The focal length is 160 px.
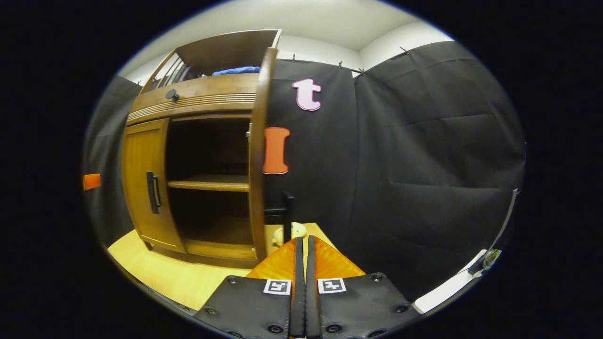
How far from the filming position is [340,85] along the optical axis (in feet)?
3.284

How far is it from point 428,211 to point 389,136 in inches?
21.95

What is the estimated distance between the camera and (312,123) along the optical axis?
38.98 inches

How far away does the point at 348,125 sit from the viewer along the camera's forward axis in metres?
1.033

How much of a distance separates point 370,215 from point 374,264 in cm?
42.4

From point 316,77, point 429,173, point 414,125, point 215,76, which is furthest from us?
point 316,77

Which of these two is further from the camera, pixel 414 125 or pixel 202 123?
pixel 414 125

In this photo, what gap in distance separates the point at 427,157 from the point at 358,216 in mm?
683

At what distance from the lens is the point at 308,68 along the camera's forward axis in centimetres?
93.2

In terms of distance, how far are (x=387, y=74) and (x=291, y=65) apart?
74.0cm

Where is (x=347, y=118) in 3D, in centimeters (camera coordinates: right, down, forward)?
(34.1, -46.5, 102.8)

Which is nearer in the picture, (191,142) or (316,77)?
(191,142)

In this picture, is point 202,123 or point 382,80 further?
point 382,80

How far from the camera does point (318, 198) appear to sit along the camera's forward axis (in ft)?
3.489

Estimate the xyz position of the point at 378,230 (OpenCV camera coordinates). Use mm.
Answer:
(496, 422, 831)

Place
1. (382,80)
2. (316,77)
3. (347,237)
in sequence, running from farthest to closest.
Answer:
1. (347,237)
2. (316,77)
3. (382,80)

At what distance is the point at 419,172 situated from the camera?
61.5cm

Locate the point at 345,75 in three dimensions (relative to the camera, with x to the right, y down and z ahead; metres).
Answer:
(0.369, -0.952, 0.997)

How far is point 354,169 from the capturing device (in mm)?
1070

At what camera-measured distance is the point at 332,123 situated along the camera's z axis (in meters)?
1.014

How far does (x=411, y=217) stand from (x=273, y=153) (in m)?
0.937

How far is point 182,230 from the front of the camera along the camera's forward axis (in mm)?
490

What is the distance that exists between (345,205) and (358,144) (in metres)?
0.533
